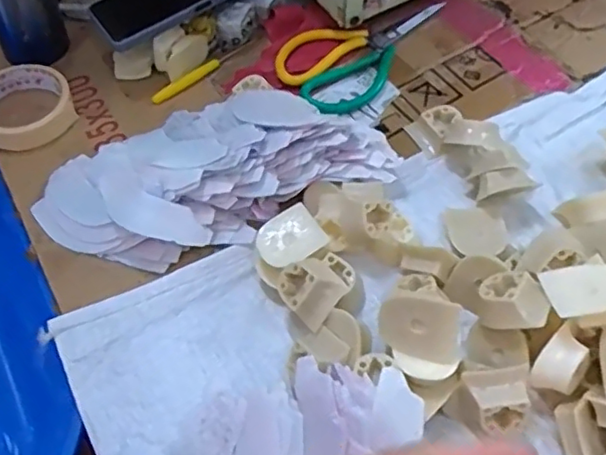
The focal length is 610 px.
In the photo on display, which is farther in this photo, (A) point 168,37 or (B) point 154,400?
(A) point 168,37

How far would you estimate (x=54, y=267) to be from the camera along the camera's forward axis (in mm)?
491

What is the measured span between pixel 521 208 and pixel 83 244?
1.187 feet

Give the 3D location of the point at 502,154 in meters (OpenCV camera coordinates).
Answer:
(0.157, -0.059, 0.501)

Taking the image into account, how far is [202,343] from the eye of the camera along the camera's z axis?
0.460 m

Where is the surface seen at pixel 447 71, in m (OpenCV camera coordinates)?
(0.139, -0.152, 0.600)

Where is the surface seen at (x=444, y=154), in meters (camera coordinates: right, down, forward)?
(0.123, -0.065, 0.550)

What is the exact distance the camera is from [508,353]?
434 millimetres

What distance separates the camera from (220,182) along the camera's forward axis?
1.577 ft

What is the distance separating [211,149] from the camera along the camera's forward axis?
1.580 feet

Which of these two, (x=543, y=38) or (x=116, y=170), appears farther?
(x=543, y=38)

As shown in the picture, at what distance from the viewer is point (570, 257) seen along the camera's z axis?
44.5 centimetres

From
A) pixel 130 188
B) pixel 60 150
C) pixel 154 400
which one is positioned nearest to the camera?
pixel 154 400

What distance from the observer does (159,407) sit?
434mm

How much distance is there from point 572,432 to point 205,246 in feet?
0.916

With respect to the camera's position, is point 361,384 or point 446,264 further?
point 446,264

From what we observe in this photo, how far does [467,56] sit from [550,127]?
4.20 inches

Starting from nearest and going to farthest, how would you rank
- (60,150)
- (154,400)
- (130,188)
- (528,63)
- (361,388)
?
(361,388)
(154,400)
(130,188)
(60,150)
(528,63)

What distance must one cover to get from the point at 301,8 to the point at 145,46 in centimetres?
17.2

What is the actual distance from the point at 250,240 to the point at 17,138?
0.243 meters

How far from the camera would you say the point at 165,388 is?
44.0 centimetres

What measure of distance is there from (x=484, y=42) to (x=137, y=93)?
352mm

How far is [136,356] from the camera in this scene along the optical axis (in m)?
0.447
